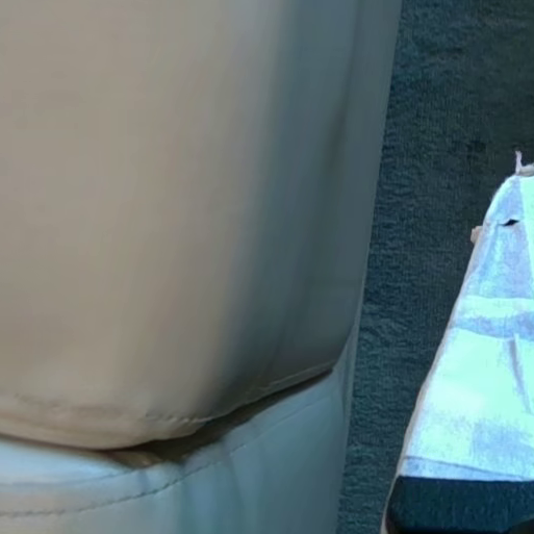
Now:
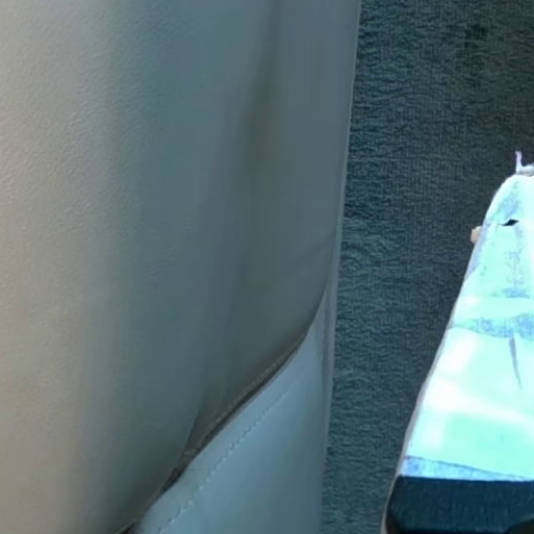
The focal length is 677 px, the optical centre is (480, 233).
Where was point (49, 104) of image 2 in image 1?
[241, 89]
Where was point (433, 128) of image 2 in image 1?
[439, 225]
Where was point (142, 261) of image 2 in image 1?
[274, 196]
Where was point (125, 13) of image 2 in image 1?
[284, 44]
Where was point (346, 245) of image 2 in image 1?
[359, 327]
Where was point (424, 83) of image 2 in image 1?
[432, 188]
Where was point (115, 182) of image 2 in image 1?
[268, 141]
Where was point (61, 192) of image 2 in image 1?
[241, 140]
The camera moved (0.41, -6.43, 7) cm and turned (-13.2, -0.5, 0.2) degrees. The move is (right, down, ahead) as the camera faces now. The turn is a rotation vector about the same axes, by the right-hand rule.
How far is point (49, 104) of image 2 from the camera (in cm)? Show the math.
Match in image 1: (241, 89)
Lens distortion: too large to triangulate
Depth by eye ~ 11.4 cm
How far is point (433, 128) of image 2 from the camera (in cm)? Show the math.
Match in image 1: (439, 225)
Lens distortion: small
With the camera's turn undone = (439, 225) rotated by (13.2, 0.5, -0.2) degrees = (444, 66)
Disparity in y = 66 - 128 = -62 px
Pixels from centre = 66 - 233 = -167 px
Depth = (focal length * move down - pixels from centre * move ahead) / disparity = (677 * (-6.43) - (-167) * 7) / (-62) = (-4353.11 - (-1169)) / (-62) = -3184.11 / (-62) = 51.4 cm
